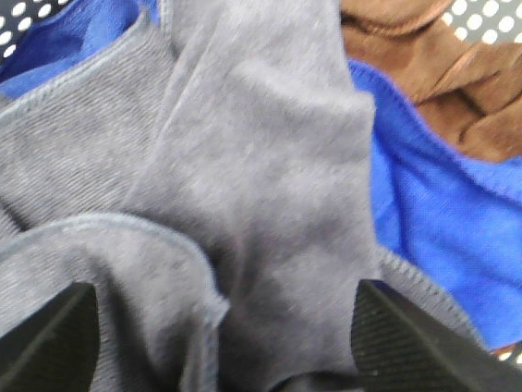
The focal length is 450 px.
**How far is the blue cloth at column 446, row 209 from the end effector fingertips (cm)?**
13.3 centimeters

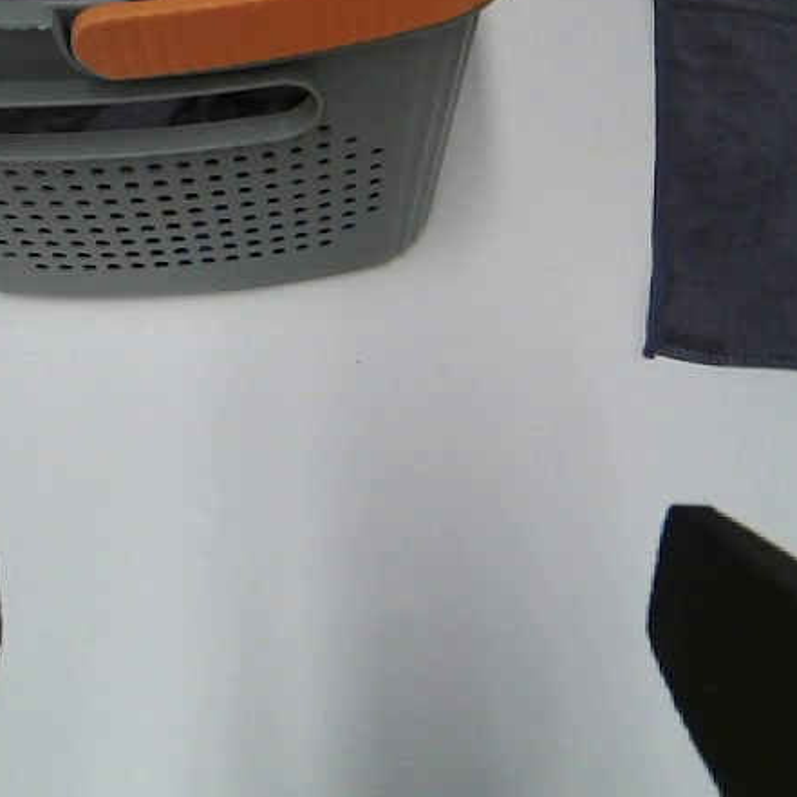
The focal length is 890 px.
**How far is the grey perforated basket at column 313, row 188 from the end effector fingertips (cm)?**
24.5 centimeters

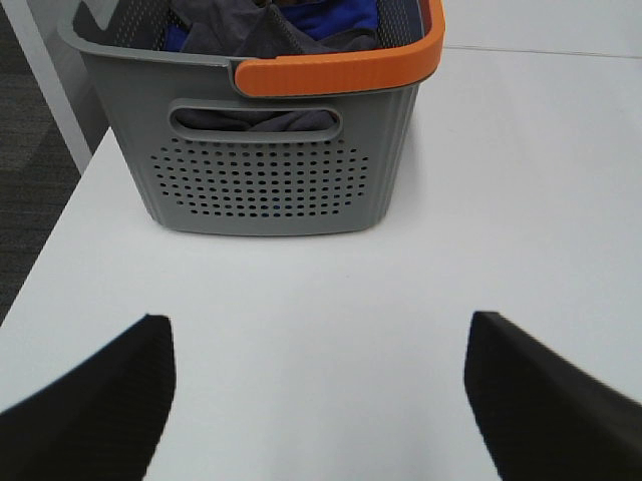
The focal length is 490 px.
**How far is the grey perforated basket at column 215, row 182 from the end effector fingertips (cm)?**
29.7 centimeters

